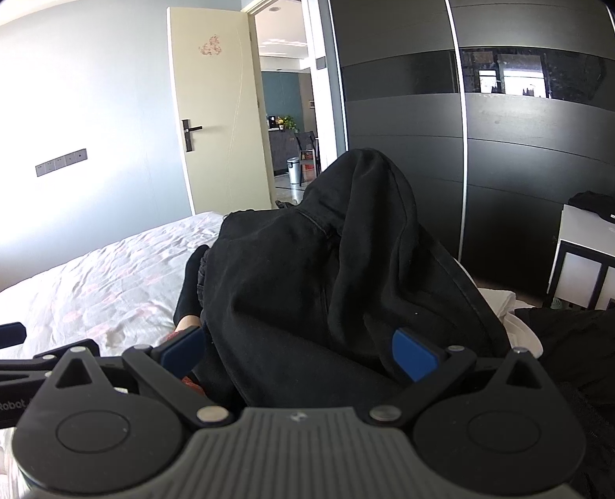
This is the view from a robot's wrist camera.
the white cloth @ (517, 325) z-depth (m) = 0.37
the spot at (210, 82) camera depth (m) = 2.05
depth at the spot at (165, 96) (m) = 1.89
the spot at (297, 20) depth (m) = 2.55
